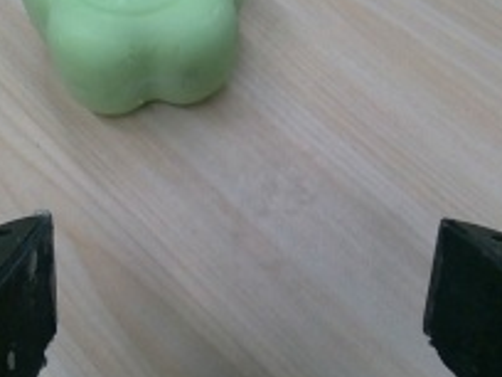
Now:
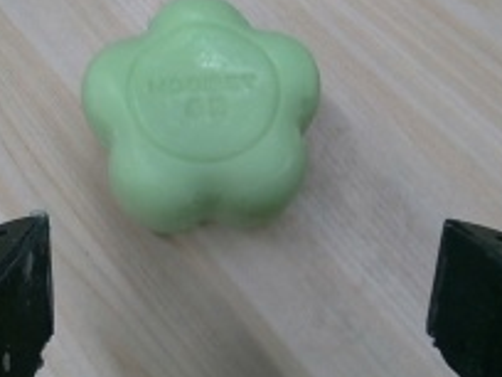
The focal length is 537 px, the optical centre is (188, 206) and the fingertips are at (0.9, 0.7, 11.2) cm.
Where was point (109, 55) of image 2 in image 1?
out of view
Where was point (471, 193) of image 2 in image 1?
[409, 62]
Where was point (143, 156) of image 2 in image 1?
[77, 16]
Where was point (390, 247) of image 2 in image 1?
[335, 115]
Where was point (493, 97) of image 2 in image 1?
out of view
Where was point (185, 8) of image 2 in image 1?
out of view
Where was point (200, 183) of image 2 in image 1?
[133, 34]
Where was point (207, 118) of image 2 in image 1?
out of view
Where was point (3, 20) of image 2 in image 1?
out of view
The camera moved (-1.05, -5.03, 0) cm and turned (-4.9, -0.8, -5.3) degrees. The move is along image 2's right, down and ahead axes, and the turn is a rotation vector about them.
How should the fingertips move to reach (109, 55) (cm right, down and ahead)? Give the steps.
Match in image 1: out of view, so can't triangulate
Depth by eye ≈ 14.3 cm
Right of the camera = (x - centre x) · depth / focal length = (109 - 188) · 14.3 / 537 = -2.1 cm
Down from the camera = (y - centre y) · depth / focal length = (55 - 206) · 14.3 / 537 = -4.0 cm
Offset = (right, down, depth) - fingertips = (-2.1, -4.0, 14.3) - (0.9, 0.7, 11.2) = (-3.0, -4.7, 3.1) cm
Between the fingers? no
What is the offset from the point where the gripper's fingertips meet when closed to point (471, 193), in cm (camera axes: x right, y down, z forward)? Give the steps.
Match in image 1: (409, 62)
Lens distortion: small
Corrected for the turn = (409, 62) rotated by (4.9, 0.8, 5.3) degrees = (439, 33)
Parallax in y = 33 - 193 = -160 px
Pixels from centre = 33 - 206 = -173 px
Depth = (focal length · move down - pixels from centre · move ahead) / parallax = (537 · (-5.03) - (-173) · 0) / (-160) = (-2701.11 - 0) / (-160) = -2701.11 / (-160) = 16.9 cm
Right of the camera = (x - centre x) · depth / focal length = (471 - 188) · 16.9 / 537 = 8.9 cm
Down from the camera = (y - centre y) · depth / focal length = (193 - 206) · 16.9 / 537 = -0.4 cm
Offset = (right, down, depth) - fingertips = (8.9, -0.4, 16.9) - (0.9, 0.7, 11.2) = (8.0, -1.1, 5.7) cm
Between the fingers? no
